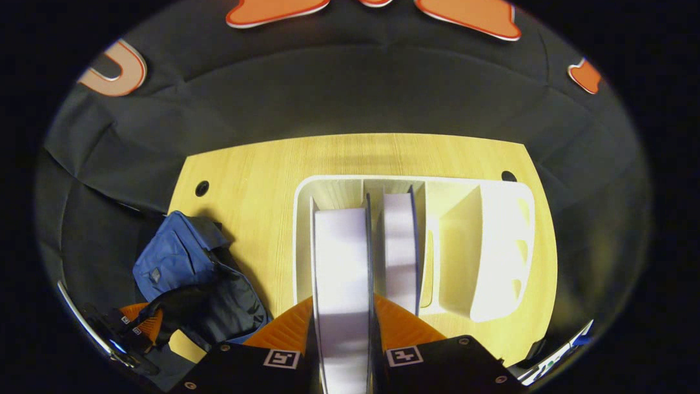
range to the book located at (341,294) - 104 millimetres
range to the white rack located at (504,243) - 231 millimetres
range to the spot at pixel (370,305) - 101 millimetres
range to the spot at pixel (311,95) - 326 millimetres
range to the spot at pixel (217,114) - 349 millimetres
